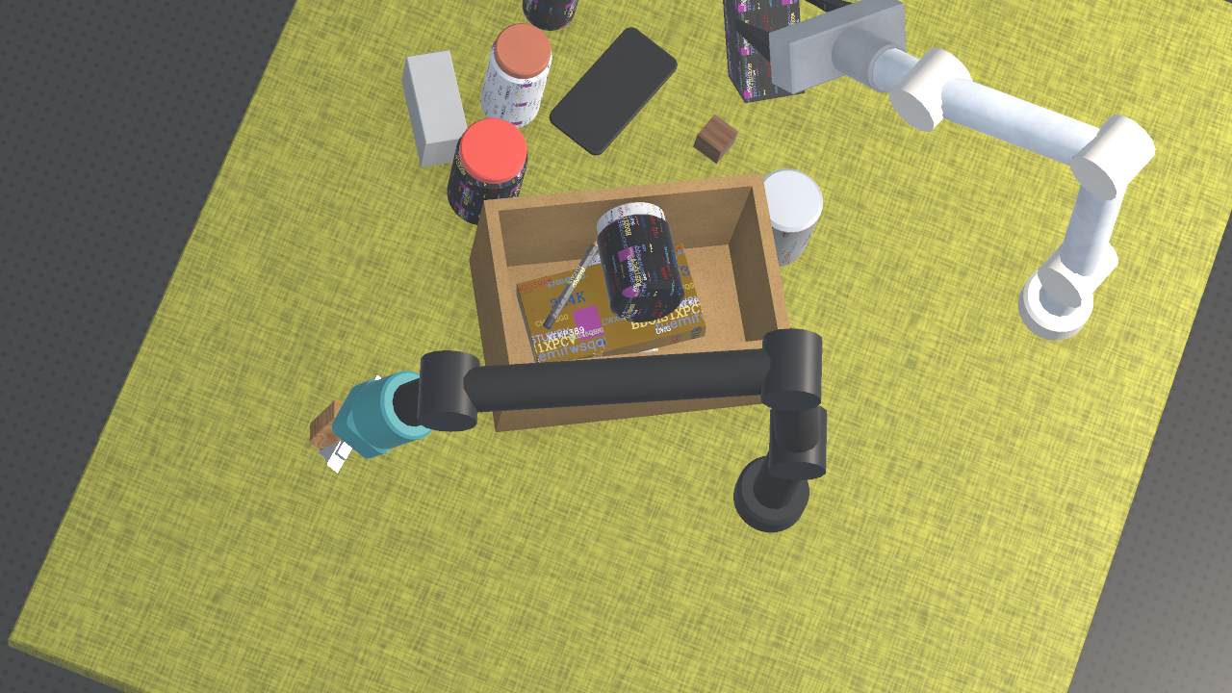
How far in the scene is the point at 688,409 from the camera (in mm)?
4410

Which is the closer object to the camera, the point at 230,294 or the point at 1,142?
the point at 230,294

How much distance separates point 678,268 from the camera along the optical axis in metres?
4.283

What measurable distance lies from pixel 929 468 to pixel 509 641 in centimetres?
50.2

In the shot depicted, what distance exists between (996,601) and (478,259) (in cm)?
66.6

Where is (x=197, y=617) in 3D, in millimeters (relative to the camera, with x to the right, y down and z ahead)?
(-437, 283, 4268)

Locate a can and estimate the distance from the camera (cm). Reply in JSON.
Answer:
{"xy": [792, 211], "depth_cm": 439.5}

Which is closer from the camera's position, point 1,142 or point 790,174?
point 790,174

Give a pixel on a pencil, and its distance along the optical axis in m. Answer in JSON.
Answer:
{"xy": [571, 286], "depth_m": 4.327}

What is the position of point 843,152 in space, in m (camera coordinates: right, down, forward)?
(0.253, -0.216, 4.548)

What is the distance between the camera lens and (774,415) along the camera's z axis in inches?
162.23

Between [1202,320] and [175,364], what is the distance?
4.926 feet

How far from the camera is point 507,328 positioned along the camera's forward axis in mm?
4242

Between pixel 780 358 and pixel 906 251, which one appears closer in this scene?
pixel 780 358

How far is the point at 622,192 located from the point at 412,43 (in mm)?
362

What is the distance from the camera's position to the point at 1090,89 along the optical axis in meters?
4.614

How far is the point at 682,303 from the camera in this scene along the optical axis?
4337mm

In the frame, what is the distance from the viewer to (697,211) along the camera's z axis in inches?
172.39

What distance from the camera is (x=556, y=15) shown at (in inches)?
177.71
